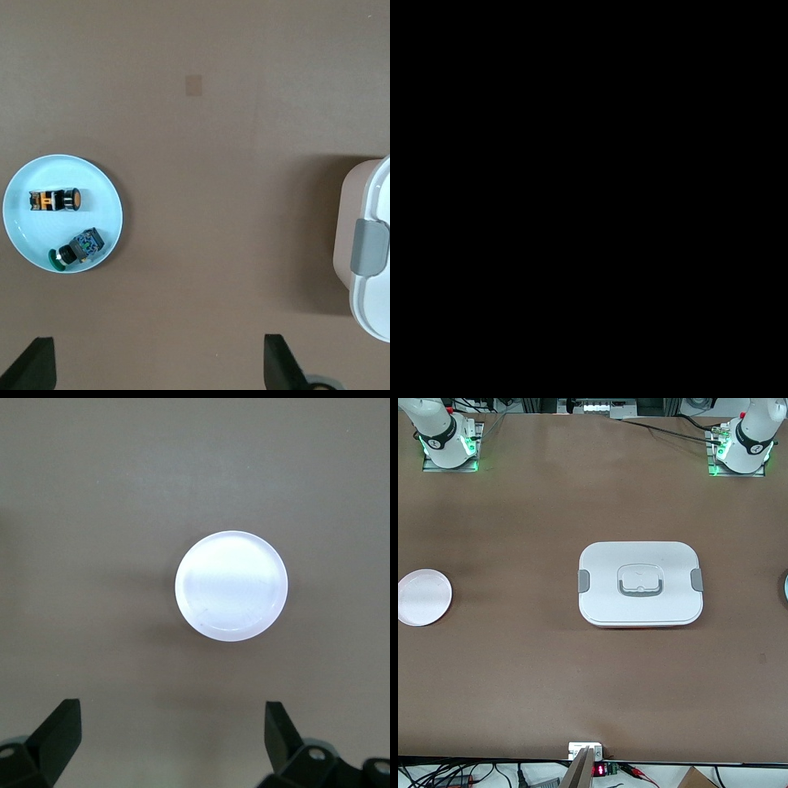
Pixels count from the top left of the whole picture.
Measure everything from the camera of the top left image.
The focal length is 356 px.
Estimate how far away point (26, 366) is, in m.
0.124
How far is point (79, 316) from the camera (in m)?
0.590
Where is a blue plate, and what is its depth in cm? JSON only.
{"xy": [20, 229], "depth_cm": 56.2}
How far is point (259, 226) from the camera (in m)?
0.553
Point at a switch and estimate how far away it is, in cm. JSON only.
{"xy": [56, 199], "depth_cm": 51.8}
